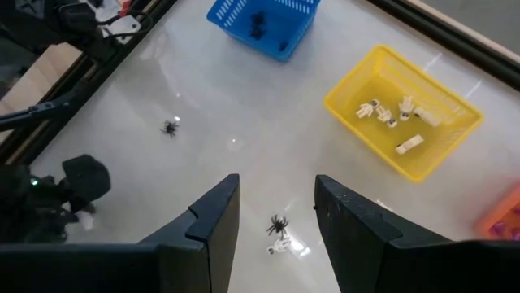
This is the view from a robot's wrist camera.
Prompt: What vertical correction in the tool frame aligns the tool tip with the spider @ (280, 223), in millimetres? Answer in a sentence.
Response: The gripper's vertical error to the spider @ (280, 223), expressed in its own frame, is 186 mm down.

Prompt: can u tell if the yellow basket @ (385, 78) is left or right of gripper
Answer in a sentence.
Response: To grasp the yellow basket @ (385, 78), the jaws have to slide right.

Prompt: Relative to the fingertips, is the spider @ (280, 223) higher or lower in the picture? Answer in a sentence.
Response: The spider @ (280, 223) is lower in the picture.

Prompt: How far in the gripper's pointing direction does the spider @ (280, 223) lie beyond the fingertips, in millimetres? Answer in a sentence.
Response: The forward offset of the spider @ (280, 223) from the gripper's fingertips along the tool axis is 225 mm.

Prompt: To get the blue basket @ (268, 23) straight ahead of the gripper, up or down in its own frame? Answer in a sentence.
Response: In the gripper's frame, the vertical direction toward the blue basket @ (268, 23) is up.

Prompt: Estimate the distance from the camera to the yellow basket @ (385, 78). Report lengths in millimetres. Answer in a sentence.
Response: The distance between the lens and the yellow basket @ (385, 78) is 381 mm.

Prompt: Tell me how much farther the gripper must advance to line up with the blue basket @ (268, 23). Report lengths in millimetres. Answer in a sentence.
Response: Ignoring sideways offset, the blue basket @ (268, 23) is ahead of the fingertips along the tool axis by 401 mm.

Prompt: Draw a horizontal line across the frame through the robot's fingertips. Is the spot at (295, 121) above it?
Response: Yes.

